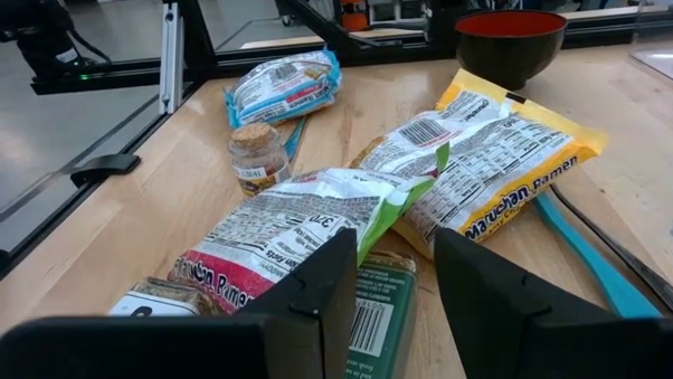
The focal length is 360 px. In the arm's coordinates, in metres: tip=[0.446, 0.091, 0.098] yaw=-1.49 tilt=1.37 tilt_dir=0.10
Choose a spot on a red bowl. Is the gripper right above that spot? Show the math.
Red bowl: pixel (510, 38)
Where the gripper would land: (406, 348)
Offset right in the image ≈ 0.135 m
Offset up in the image ≈ 0.285 m
Image right, in the arm's axes = (cos(yaw), sin(yaw)) = (cos(-1.49), sin(-1.49)) = (0.081, -0.997)
Image up, in the arm's axes = (-sin(yaw), cos(yaw)) = (0.997, 0.081)
Move = offset right × image right + offset up × image up = 0.135 × (0.081, -0.997) + 0.285 × (0.997, 0.081) = (0.295, -0.112) m
Target = tip + move = (0.446, 0.091) + (0.295, -0.112) = (0.741, -0.021) m
Distance to move = √(0.295² + (-0.112)²) = 0.316 m
Lined up (within 0.02 m)? 0.316 ≥ 0.02, so no
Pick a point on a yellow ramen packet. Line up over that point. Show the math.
Yellow ramen packet: pixel (518, 144)
Where the gripper would land: (406, 348)
Offset right in the image ≈ 0.085 m
Offset up in the image ≈ 0.122 m
Image right, in the arm's axes = (cos(yaw), sin(yaw)) = (cos(-1.49), sin(-1.49)) = (0.081, -0.997)
Image up, in the arm's axes = (-sin(yaw), cos(yaw)) = (0.997, 0.081)
Move = offset right × image right + offset up × image up = 0.085 × (0.081, -0.997) + 0.122 × (0.997, 0.081) = (0.129, -0.075) m
Target = tip + move = (0.446, 0.091) + (0.129, -0.075) = (0.575, 0.016) m
Distance to move = √(0.129² + (-0.075)²) = 0.149 m
Already lined up (within 0.02 m)? 0.149 ≥ 0.02, so no
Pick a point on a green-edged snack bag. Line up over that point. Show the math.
Green-edged snack bag: pixel (333, 199)
Where the gripper would land: (406, 348)
Offset right in the image ≈ -0.026 m
Offset up in the image ≈ 0.058 m
Image right, in the arm's axes = (cos(yaw), sin(yaw)) = (cos(-1.49), sin(-1.49)) = (0.081, -0.997)
Image up, in the arm's axes = (-sin(yaw), cos(yaw)) = (0.997, 0.081)
Move = offset right × image right + offset up × image up = -0.026 × (0.081, -0.997) + 0.058 × (0.997, 0.081) = (0.056, 0.031) m
Target = tip + move = (0.446, 0.091) + (0.056, 0.031) = (0.502, 0.122) m
Distance to move = √(0.056² + 0.031²) = 0.064 m
Already lined up (within 0.02 m)? 0.064 ≥ 0.02, so no
